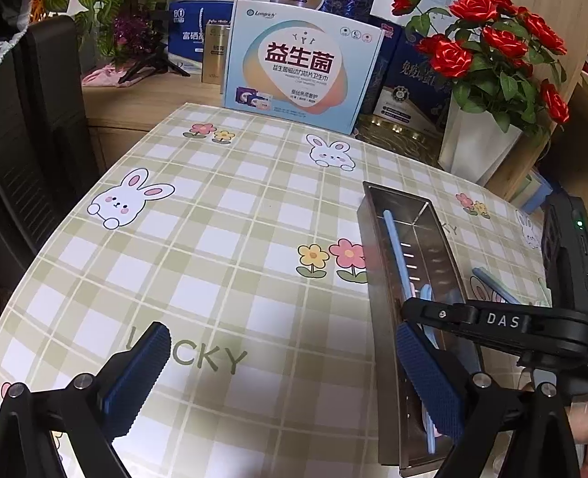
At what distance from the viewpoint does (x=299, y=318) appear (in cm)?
22.3

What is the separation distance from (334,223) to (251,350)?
16.9 centimetres

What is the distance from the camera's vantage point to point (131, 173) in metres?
0.295

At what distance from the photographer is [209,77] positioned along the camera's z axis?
59.5 cm

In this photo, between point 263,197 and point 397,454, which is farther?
point 263,197

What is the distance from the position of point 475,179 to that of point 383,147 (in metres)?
0.210

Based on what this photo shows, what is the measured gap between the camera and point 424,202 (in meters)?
0.313

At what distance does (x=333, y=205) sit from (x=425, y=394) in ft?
0.878

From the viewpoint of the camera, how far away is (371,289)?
25.0 centimetres

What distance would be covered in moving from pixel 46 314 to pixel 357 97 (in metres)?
0.570

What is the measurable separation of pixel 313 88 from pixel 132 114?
0.369 m

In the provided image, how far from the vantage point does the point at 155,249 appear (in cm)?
23.4

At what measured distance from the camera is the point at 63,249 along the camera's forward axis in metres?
0.206

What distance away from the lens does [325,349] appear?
8.24 inches

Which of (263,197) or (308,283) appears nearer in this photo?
(308,283)

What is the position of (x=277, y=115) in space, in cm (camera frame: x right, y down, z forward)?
(-3.2, -25.0, 52.6)

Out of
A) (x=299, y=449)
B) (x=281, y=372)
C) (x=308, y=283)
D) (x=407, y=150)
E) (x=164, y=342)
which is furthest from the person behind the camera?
(x=407, y=150)

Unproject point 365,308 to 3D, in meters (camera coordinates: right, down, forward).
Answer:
(0.066, 0.063, 0.244)

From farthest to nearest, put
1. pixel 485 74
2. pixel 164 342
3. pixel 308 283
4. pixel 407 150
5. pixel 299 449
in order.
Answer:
pixel 407 150 → pixel 485 74 → pixel 308 283 → pixel 299 449 → pixel 164 342

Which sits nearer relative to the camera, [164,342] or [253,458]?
[164,342]

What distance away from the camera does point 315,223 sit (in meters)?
0.301

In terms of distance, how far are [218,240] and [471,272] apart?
313mm

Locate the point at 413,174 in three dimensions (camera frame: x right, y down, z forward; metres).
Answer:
(0.204, -0.110, 0.437)
